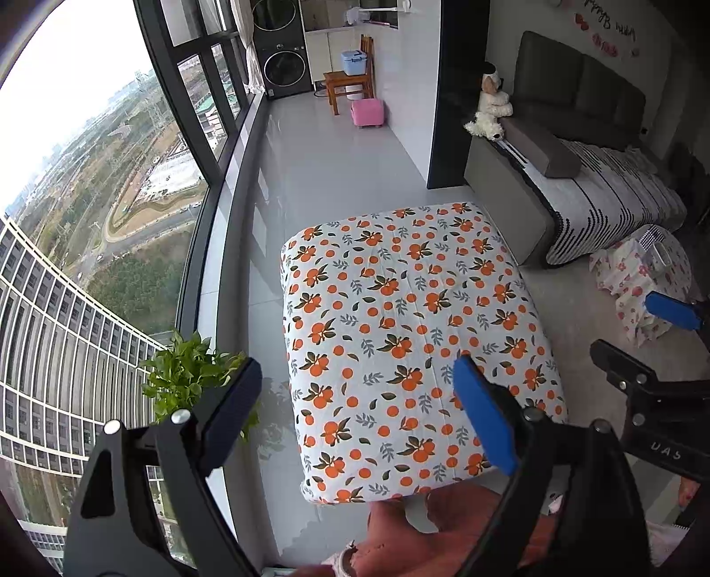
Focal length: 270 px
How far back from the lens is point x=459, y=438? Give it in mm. 417 mm
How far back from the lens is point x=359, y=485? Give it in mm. 400 mm
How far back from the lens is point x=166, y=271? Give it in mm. 1183 mm
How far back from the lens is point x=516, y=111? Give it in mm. 1223 mm
